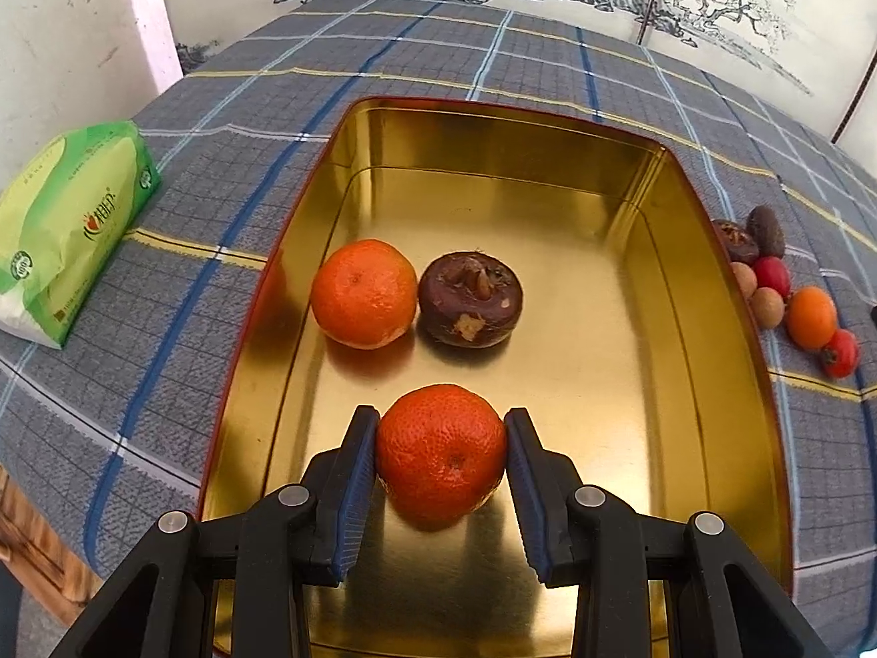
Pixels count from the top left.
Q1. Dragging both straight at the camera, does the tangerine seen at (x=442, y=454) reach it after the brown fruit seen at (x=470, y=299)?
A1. No

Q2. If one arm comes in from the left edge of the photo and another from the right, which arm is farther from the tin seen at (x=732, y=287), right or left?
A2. Left

